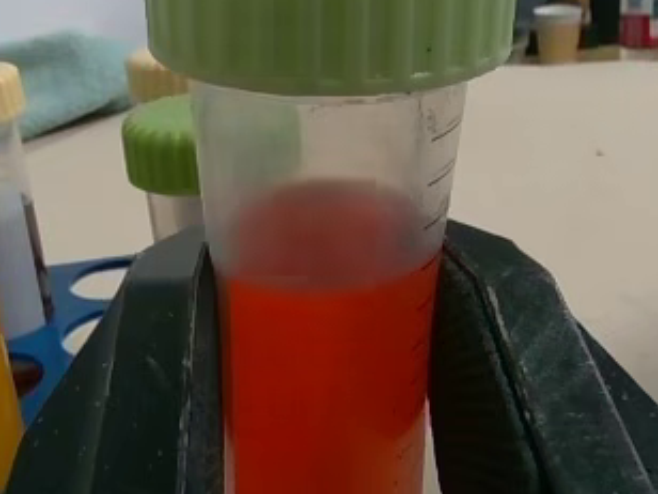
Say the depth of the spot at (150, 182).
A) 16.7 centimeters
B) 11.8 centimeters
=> A) 16.7 centimeters
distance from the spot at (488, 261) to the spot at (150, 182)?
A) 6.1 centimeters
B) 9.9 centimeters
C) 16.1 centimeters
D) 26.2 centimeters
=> B) 9.9 centimeters
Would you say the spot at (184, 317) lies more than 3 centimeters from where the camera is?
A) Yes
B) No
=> A) Yes
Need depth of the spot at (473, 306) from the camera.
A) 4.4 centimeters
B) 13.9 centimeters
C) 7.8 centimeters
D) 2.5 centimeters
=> C) 7.8 centimeters
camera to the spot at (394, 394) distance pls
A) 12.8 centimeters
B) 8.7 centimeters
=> B) 8.7 centimeters
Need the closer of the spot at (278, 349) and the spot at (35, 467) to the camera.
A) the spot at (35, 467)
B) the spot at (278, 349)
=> A) the spot at (35, 467)
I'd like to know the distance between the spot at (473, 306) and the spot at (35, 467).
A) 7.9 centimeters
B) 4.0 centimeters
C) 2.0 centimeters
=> B) 4.0 centimeters
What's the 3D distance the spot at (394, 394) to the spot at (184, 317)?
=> 2.4 centimeters
